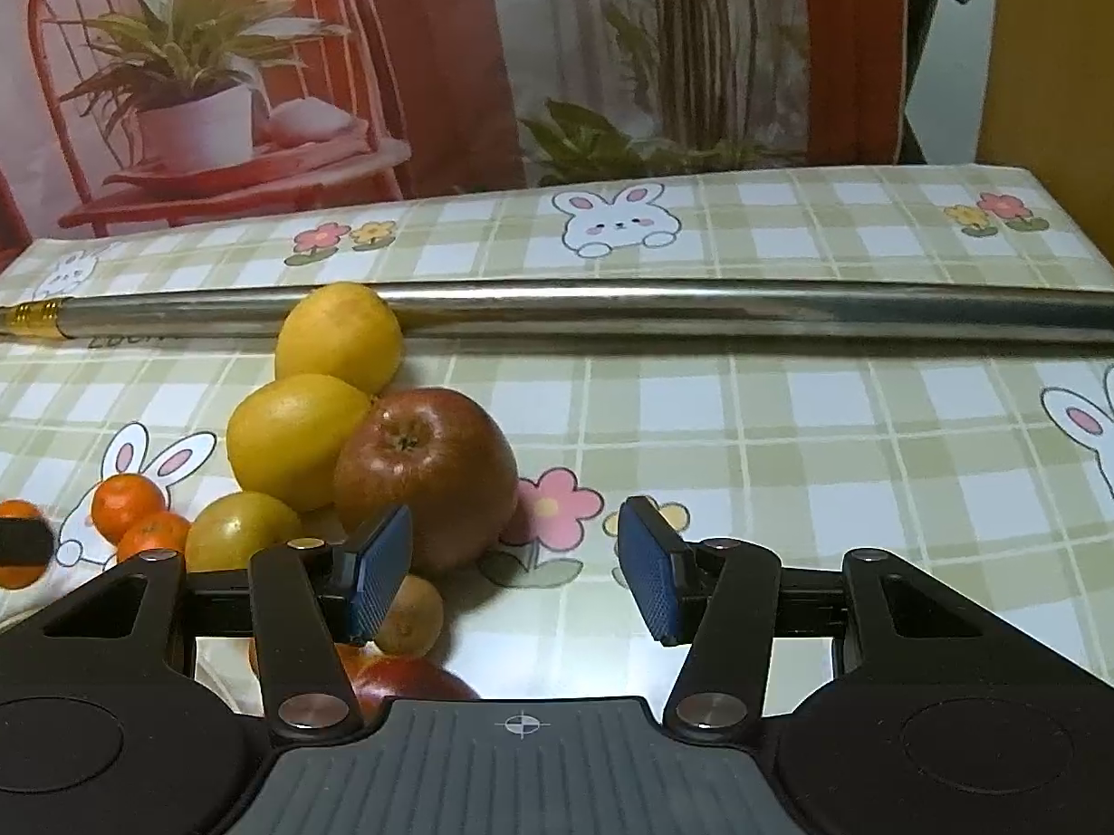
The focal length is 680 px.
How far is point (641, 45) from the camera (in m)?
0.56
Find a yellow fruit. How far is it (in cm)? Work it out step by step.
Position in the image: (341, 331)
Opposite edges: (282, 325), (402, 345)
Size in pixels = √((402 - 282)² + (345 - 325)²) = 122 px
True size ≈ 5.5 cm
Depth = focal length · true size / size in pixels = 680 · 5.5 / 122 = 30.7 cm
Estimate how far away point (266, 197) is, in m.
0.69
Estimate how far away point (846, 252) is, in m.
0.35
